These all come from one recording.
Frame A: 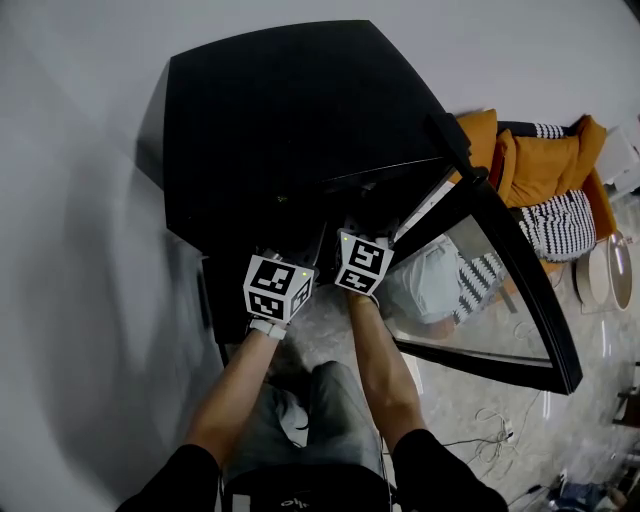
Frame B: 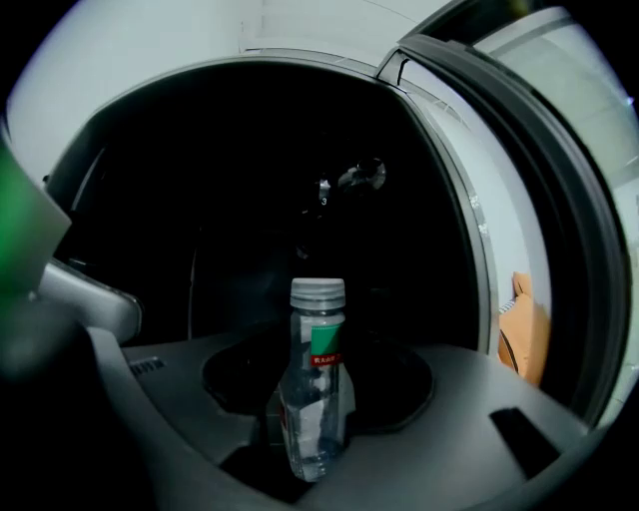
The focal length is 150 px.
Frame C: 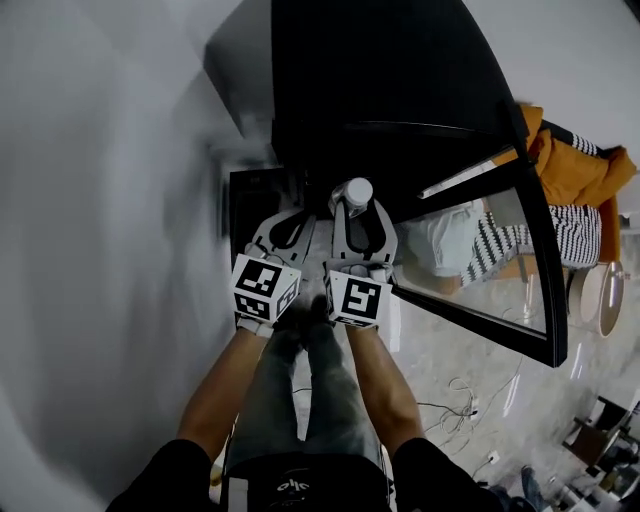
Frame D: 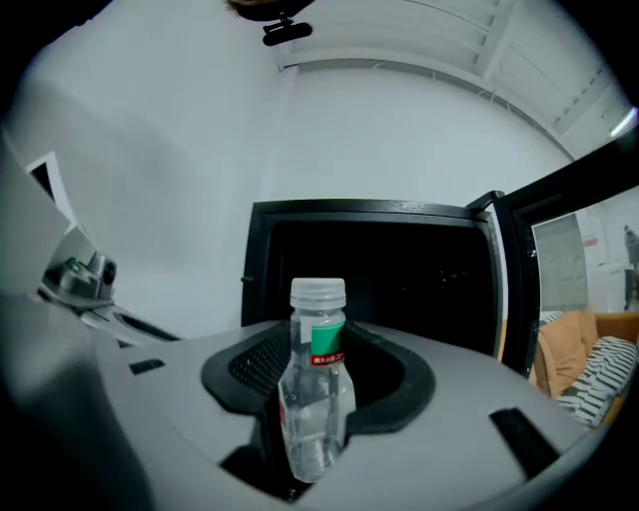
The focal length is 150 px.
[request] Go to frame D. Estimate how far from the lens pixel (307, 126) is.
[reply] 0.676 m, roughly.
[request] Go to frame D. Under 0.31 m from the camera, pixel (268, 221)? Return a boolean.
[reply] True
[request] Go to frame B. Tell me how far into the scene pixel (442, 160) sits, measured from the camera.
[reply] It's roughly 0.067 m from the lens.
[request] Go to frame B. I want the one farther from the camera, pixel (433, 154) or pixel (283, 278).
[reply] Pixel (283, 278) is farther.
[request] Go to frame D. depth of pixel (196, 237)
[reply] The camera is 0.424 m from pixel (196, 237).
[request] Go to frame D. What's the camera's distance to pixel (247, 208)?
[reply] Close to 0.551 m.
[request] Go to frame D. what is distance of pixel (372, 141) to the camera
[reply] I'd say 0.609 m.
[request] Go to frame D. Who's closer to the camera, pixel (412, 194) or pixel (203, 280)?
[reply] Pixel (203, 280), by the look of it.
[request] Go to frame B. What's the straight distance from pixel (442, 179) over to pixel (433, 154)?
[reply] It's about 0.019 m.
